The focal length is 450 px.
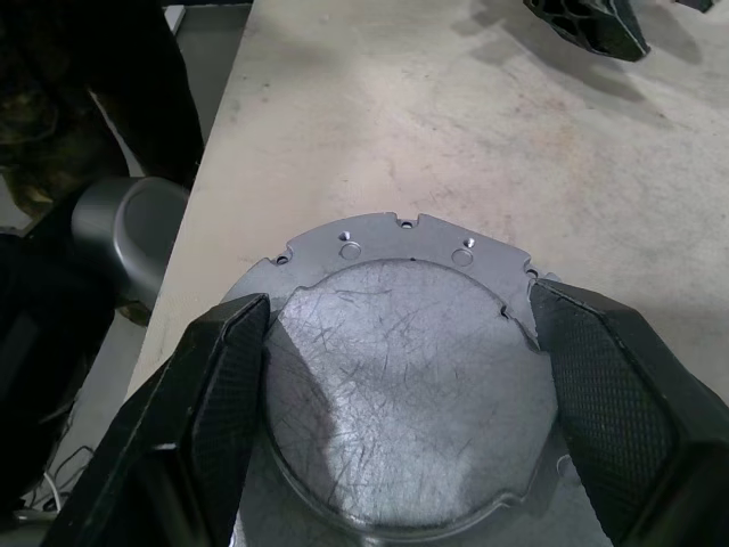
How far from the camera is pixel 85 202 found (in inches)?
11.99

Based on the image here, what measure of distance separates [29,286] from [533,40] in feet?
0.963

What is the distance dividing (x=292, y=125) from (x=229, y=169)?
3.3cm

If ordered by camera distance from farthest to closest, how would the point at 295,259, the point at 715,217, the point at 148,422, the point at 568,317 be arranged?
the point at 715,217, the point at 295,259, the point at 568,317, the point at 148,422

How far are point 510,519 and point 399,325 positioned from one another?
4.2 cm

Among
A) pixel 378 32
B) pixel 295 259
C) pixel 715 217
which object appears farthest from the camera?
pixel 378 32

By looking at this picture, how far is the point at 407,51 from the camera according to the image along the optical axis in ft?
0.693

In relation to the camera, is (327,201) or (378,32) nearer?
(327,201)

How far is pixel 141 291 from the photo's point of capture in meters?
0.322

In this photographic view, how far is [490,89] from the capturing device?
0.634 feet

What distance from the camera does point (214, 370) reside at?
2.73 inches

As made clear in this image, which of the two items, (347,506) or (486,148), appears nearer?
(347,506)

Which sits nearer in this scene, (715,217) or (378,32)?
(715,217)

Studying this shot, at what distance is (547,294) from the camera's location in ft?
0.310

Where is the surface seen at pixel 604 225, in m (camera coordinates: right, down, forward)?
(0.085, -0.017, 0.154)

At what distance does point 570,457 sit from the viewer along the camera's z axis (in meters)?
0.082

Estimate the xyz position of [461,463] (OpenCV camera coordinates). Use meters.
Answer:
(0.019, 0.035, 0.083)

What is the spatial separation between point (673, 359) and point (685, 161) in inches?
5.24

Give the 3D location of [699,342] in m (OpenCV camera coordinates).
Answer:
(0.101, 0.020, 0.131)

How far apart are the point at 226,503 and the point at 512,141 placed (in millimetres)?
161

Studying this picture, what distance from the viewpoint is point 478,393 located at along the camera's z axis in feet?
0.294

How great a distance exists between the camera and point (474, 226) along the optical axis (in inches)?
6.26

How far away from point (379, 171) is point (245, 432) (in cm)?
12.2
